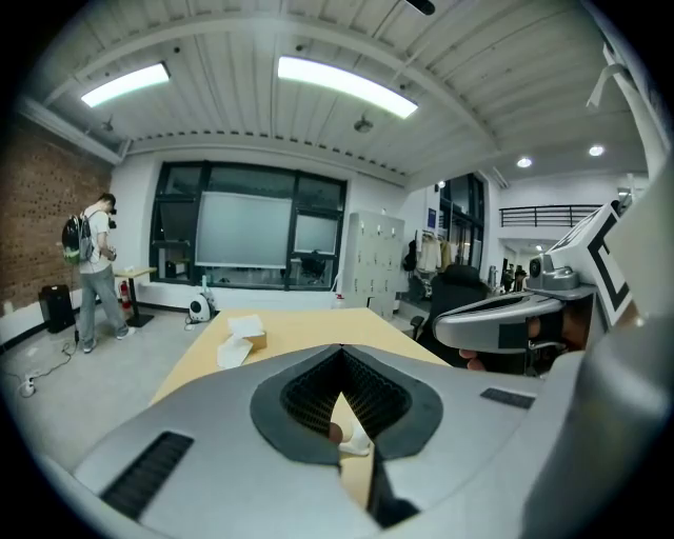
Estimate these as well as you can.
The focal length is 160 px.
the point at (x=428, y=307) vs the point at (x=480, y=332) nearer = The point at (x=480, y=332)
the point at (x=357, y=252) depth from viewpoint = 2.28m
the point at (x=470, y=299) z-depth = 1.13m
